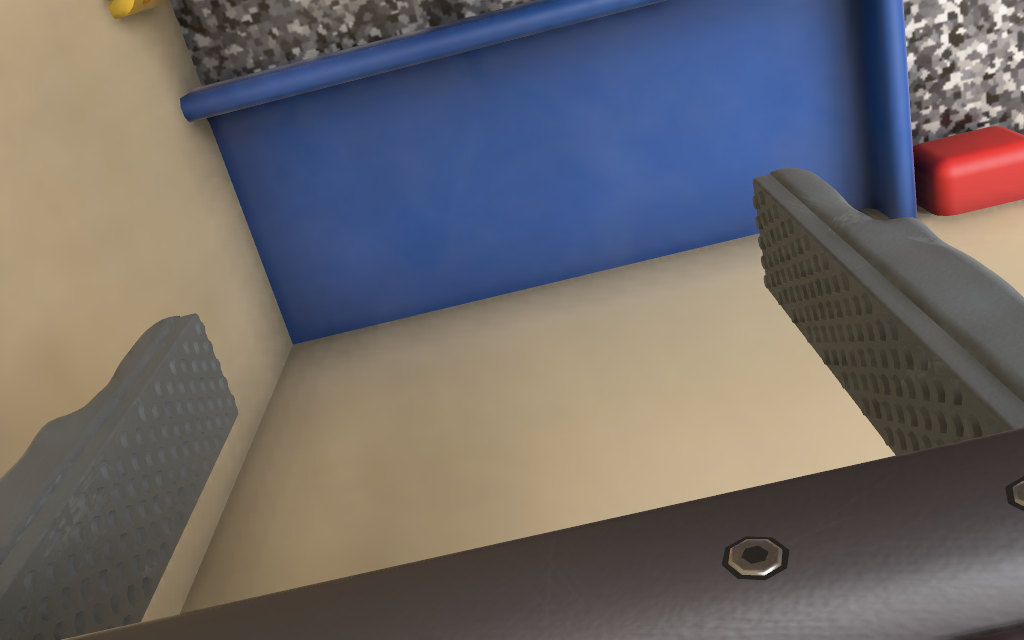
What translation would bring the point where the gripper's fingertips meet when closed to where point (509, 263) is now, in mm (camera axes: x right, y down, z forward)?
(4, -22, 247)

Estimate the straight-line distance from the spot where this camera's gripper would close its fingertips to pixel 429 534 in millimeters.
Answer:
119

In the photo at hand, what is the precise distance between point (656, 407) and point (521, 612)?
252mm

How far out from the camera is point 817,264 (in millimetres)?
145

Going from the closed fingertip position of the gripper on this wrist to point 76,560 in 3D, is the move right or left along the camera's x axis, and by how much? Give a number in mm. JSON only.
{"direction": "left", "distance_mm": 52}

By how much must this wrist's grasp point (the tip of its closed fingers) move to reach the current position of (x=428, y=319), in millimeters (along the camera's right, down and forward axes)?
(-33, 4, 248)

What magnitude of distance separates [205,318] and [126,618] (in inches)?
8.92

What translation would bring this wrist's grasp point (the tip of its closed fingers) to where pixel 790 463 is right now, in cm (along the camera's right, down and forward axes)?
(8.7, 4.6, 8.4)

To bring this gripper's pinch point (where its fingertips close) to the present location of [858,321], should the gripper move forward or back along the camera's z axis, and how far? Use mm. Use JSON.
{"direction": "back", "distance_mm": 54}

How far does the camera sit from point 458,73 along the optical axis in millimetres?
397

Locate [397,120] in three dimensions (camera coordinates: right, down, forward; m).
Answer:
(-0.050, -0.087, 0.404)

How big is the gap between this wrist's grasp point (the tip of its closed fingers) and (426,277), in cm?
25.2

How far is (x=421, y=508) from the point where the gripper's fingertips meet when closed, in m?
0.128

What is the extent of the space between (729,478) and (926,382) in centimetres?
16.4

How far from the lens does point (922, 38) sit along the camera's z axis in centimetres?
40.6

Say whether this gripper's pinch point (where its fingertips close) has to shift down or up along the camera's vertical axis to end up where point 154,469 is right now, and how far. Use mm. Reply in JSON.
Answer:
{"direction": "down", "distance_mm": 28}

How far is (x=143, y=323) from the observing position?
296 millimetres

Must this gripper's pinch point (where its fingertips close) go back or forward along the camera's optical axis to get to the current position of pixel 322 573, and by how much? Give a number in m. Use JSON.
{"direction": "forward", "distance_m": 0.090}

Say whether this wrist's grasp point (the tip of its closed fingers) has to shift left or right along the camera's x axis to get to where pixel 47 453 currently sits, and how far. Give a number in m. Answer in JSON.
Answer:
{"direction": "left", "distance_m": 0.064}

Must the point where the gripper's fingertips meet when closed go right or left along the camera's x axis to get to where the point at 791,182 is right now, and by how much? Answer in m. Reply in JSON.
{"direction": "right", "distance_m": 0.056}
